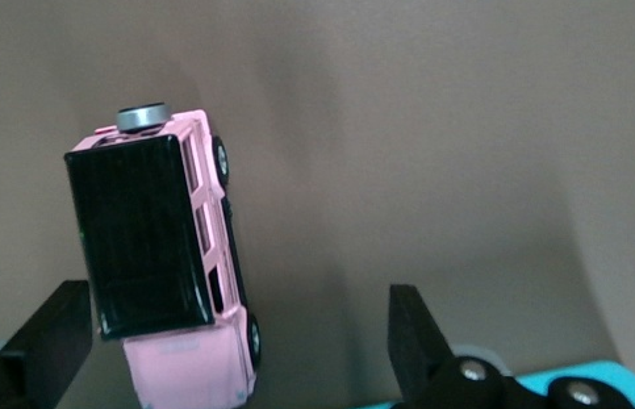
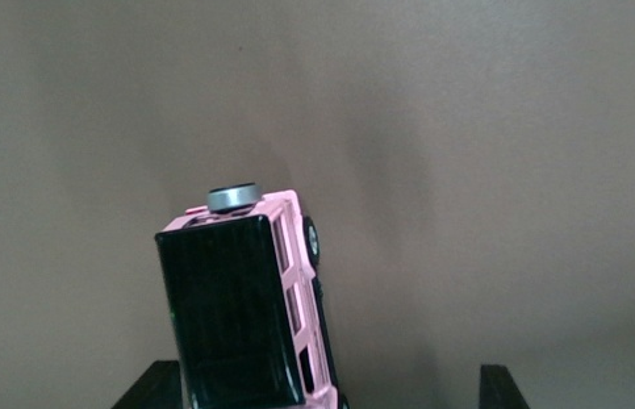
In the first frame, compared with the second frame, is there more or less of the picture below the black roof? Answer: more
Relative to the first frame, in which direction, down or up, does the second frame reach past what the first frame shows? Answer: up
